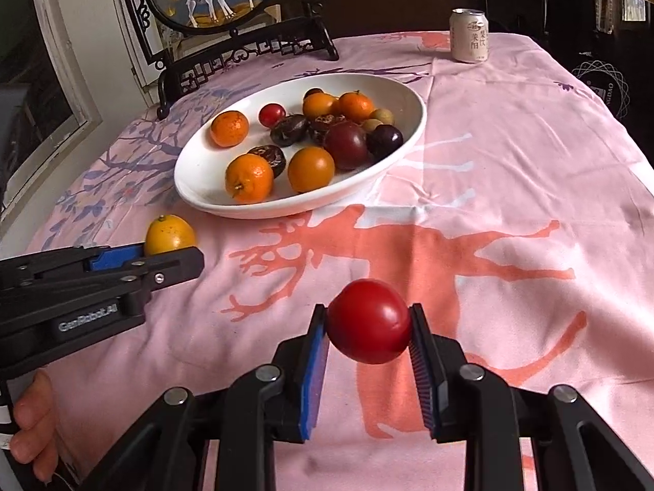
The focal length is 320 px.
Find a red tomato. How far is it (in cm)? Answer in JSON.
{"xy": [367, 319], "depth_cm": 10.3}
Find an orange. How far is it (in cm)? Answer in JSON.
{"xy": [248, 177], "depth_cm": 22.6}
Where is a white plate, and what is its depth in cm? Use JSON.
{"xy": [202, 164], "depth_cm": 30.1}
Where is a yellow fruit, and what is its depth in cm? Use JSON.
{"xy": [168, 233], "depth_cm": 15.5}
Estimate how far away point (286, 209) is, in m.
0.210
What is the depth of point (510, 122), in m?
0.299
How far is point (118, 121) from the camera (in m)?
1.063
